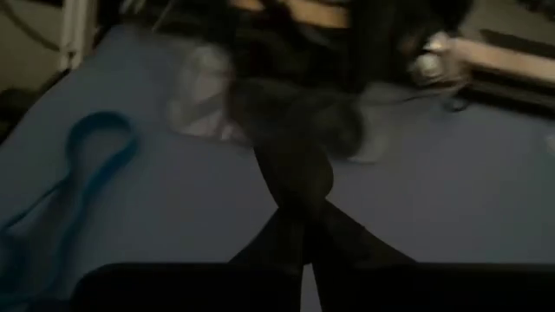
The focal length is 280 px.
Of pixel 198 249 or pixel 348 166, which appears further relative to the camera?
pixel 348 166

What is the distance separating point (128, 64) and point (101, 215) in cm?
17.9

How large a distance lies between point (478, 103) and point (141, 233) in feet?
1.433

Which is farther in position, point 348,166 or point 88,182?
point 348,166

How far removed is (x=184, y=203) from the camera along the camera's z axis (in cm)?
22.5

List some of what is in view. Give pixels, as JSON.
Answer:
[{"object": "thin black rubber band", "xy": [290, 165]}]

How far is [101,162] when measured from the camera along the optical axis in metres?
0.230

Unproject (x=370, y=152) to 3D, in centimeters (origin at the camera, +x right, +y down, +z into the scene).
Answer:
(9.4, -0.5, 29.4)

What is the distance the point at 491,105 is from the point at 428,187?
0.210m

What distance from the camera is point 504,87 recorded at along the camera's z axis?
1.319 ft

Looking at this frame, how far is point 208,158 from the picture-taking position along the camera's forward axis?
255 mm

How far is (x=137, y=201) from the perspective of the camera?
0.718 feet

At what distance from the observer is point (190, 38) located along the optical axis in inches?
14.00

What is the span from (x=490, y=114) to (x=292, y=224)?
415 mm

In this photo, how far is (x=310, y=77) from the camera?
0.310 m

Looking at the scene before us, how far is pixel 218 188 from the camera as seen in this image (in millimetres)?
239

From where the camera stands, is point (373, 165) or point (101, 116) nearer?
point (101, 116)

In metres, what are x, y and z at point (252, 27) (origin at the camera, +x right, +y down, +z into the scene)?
(-0.035, -0.165, 0.356)
